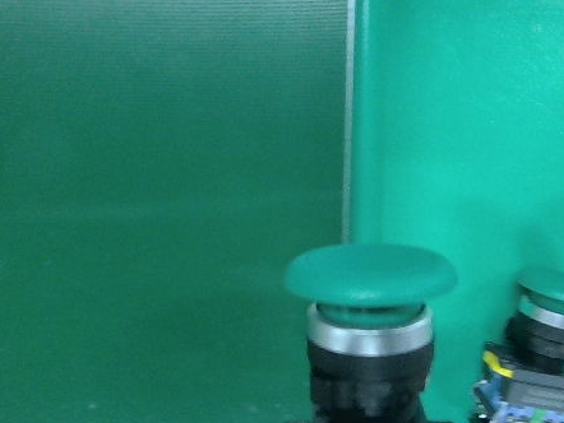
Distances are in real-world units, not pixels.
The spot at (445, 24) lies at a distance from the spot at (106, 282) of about 17.4 cm.
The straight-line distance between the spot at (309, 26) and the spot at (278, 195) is 6.9 cm.
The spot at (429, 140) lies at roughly 24.8 cm from the camera.
